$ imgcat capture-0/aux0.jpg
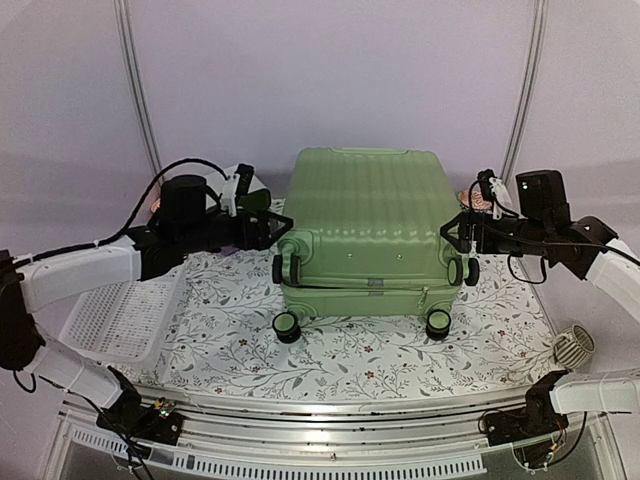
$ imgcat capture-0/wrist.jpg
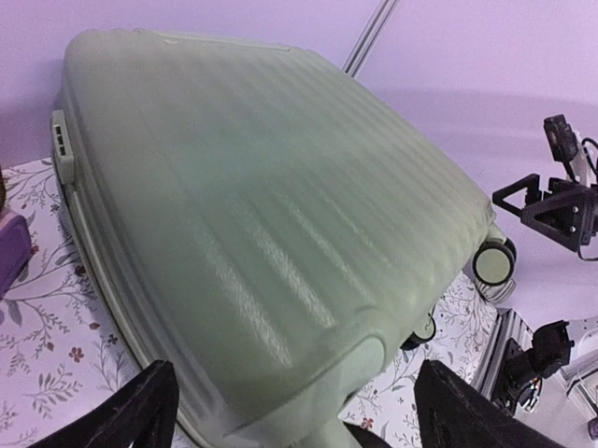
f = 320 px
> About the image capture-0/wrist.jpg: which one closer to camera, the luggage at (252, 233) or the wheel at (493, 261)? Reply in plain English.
That's the luggage.
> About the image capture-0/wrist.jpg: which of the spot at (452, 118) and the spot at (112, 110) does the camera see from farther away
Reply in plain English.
The spot at (452, 118) is further.
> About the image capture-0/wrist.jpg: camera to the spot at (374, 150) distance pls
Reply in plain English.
Roughly 27.7 cm.
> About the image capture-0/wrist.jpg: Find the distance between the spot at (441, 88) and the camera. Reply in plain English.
It's about 65.3 cm away.
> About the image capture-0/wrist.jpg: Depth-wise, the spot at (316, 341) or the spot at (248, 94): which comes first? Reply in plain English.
The spot at (316, 341), by the look of it.
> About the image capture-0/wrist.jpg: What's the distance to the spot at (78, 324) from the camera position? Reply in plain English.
The depth is 28.0 cm.
